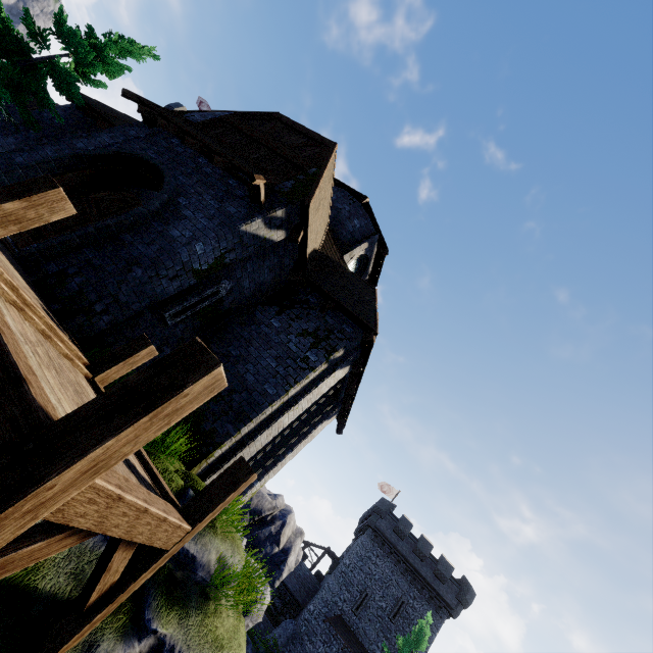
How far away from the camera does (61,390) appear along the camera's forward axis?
3.37 meters

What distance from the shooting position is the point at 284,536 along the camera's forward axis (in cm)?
1350

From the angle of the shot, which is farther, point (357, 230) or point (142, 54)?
point (142, 54)

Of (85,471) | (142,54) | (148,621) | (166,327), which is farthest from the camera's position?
(142,54)

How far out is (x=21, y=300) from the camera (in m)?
4.08

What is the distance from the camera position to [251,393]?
8.35 metres

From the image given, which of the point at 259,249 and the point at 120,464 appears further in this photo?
the point at 259,249

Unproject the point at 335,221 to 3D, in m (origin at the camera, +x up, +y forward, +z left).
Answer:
(4.51, 14.09, -0.37)

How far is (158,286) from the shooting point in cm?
700

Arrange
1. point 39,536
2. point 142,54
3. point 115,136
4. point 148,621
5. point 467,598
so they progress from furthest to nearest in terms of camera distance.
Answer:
point 467,598, point 142,54, point 115,136, point 148,621, point 39,536

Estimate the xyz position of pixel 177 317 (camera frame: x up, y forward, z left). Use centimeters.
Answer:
(22, 810, 371)

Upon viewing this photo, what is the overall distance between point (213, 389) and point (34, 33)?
20598 mm

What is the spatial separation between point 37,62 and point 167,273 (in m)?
15.6

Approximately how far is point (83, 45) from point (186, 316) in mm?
14299

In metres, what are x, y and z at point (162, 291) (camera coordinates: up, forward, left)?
(0.77, 7.16, 3.59)

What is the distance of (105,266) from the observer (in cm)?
645

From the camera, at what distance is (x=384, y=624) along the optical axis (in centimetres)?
3016

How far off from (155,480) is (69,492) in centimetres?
290

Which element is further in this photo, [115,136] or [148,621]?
[115,136]

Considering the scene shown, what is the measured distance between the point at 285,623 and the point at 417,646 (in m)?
12.6

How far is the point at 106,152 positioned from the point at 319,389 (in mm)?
8683

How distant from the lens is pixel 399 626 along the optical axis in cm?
3016

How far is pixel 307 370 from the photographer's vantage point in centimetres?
890
